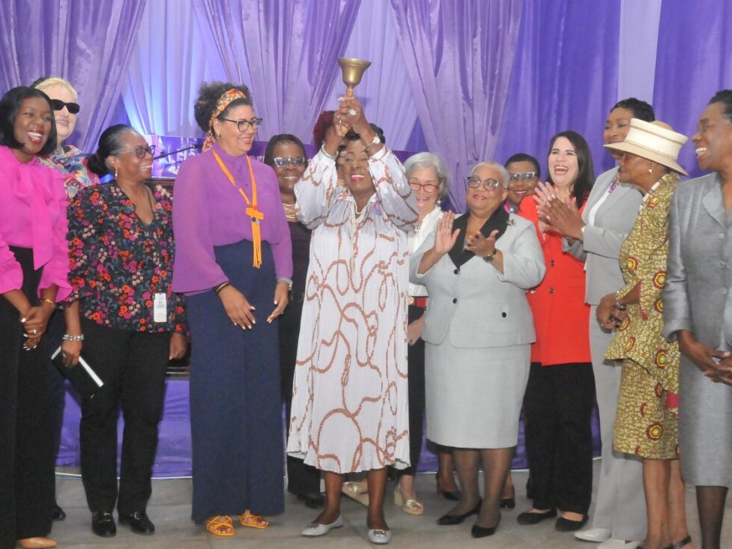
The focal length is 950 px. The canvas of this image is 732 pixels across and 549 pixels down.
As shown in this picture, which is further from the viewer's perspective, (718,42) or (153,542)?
(718,42)

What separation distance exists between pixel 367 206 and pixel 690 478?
1.60m

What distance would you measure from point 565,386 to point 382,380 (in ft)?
2.73

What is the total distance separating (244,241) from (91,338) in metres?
0.71

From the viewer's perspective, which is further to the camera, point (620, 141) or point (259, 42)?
point (259, 42)

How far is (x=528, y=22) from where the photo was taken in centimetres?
783

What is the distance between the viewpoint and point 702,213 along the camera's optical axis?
2.95 meters

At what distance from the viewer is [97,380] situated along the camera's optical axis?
366 cm

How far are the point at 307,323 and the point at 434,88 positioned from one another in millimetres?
4154

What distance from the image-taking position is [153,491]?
4.58m

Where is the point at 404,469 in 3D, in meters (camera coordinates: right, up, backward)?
(0.18, -0.90, -4.32)

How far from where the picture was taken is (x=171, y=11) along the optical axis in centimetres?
708

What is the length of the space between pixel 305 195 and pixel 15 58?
12.2 feet

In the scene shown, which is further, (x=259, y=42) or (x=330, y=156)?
(x=259, y=42)

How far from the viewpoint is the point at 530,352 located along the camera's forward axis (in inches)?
159

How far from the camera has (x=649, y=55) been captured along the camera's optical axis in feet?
21.0

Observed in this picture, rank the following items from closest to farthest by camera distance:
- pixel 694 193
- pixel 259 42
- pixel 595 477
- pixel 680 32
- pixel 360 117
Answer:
pixel 694 193 → pixel 360 117 → pixel 595 477 → pixel 680 32 → pixel 259 42

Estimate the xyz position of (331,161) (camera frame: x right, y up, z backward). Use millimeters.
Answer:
(-135, 441, -3710)

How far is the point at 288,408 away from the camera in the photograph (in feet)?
14.7

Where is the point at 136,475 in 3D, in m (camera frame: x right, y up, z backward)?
(-0.94, -0.82, -3.86)

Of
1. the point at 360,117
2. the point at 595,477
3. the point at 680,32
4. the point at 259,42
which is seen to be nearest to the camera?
the point at 360,117

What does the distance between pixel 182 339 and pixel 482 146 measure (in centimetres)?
425

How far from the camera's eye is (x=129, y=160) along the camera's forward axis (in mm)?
3796
